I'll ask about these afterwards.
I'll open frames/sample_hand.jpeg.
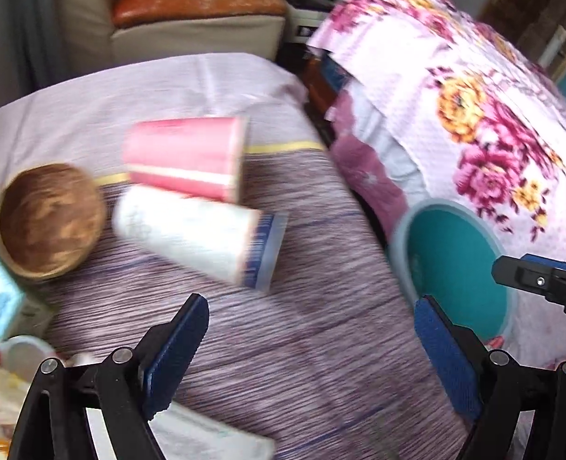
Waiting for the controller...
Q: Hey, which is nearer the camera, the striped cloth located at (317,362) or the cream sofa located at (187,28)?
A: striped cloth
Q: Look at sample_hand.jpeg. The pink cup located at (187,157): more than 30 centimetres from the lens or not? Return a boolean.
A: False
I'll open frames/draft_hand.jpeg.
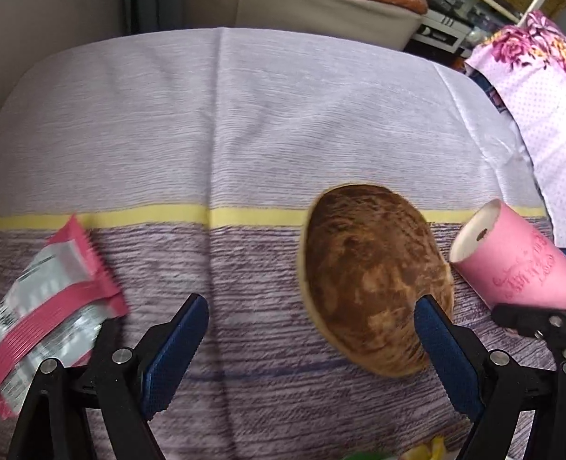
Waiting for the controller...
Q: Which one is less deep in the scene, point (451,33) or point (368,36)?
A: point (368,36)
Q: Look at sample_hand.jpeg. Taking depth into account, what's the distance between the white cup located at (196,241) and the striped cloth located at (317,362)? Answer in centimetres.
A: 11.7
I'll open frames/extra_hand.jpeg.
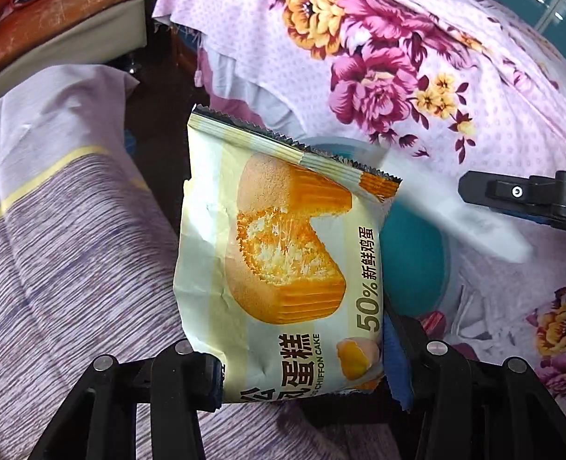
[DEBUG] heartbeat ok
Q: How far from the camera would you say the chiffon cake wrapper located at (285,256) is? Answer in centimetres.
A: 9.4
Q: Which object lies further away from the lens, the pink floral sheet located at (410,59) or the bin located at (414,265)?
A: bin
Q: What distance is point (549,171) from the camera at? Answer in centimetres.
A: 19.1
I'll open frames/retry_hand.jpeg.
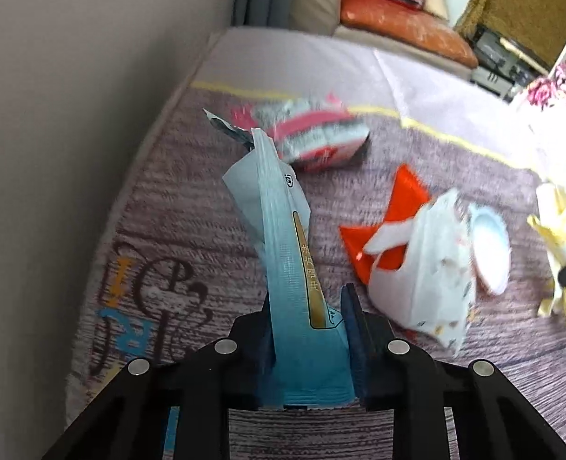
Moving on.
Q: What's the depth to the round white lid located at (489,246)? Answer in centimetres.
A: 19.1
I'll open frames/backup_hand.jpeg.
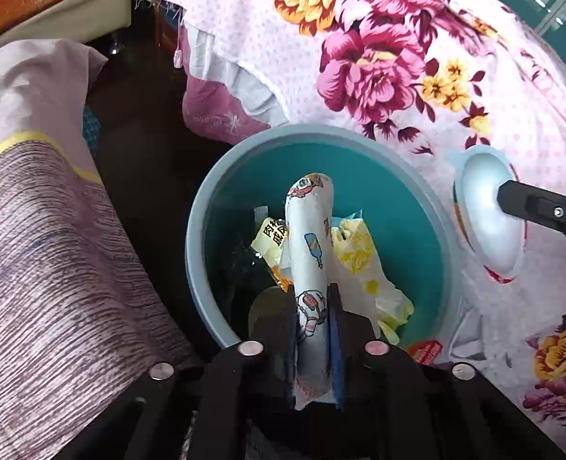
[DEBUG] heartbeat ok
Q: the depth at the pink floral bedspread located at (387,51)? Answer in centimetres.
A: 20.7
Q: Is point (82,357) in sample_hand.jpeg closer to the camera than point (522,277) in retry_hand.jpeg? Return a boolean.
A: True
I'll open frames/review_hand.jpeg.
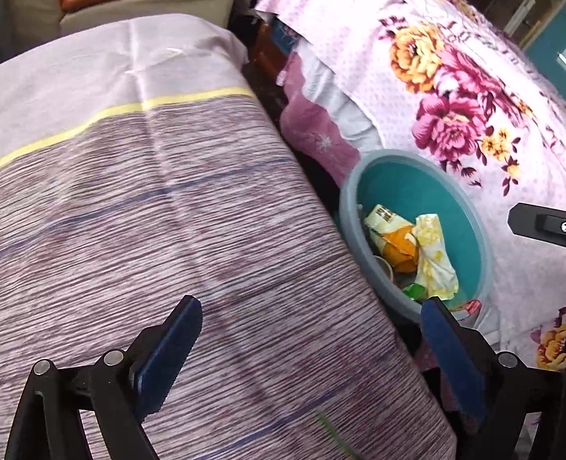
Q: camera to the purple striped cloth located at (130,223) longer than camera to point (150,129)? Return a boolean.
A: False
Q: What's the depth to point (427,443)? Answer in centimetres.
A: 14.2
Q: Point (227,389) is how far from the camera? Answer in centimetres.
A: 13.8
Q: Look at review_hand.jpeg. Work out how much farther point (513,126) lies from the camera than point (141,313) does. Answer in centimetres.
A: 13.8
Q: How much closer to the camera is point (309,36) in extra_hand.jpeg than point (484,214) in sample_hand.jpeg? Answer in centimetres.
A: 7.5
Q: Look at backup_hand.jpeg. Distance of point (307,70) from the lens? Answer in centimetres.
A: 28.2
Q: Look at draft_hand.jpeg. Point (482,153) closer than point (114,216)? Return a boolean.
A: False
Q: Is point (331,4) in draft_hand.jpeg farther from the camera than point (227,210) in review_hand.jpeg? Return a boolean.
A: True
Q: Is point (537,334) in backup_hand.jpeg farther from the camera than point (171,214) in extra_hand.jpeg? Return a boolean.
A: False
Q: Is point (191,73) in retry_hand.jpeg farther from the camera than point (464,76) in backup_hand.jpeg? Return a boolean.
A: True
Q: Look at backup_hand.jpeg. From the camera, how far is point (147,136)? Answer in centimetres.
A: 79.5
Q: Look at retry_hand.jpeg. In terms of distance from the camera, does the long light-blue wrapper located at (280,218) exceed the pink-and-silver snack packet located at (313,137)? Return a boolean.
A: False
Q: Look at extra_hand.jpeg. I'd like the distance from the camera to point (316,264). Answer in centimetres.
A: 9.4
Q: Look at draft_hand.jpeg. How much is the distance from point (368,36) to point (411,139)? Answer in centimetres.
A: 86.1
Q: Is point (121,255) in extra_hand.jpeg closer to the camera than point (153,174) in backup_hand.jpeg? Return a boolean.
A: True
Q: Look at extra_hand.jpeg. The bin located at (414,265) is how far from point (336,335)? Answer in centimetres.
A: 27.6
